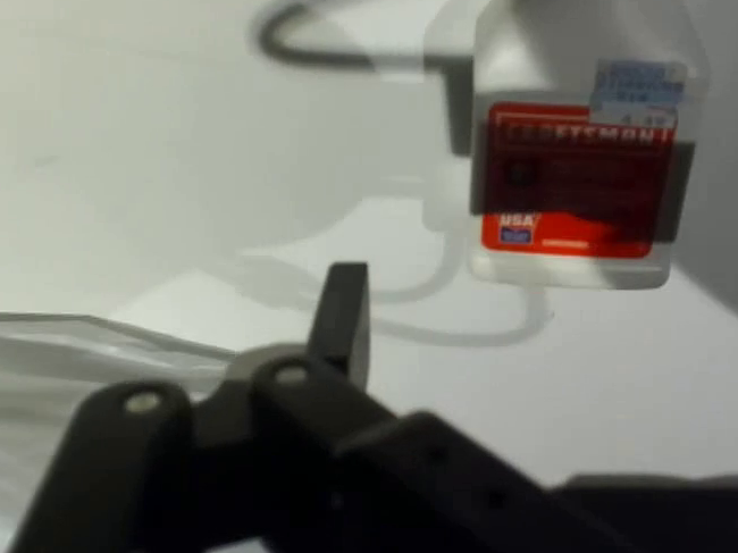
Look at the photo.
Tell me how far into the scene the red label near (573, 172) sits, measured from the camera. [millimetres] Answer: 208
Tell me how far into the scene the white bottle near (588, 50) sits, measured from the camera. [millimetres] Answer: 194
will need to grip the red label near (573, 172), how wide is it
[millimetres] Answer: 45
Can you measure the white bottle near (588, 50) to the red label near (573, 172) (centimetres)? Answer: 3.2
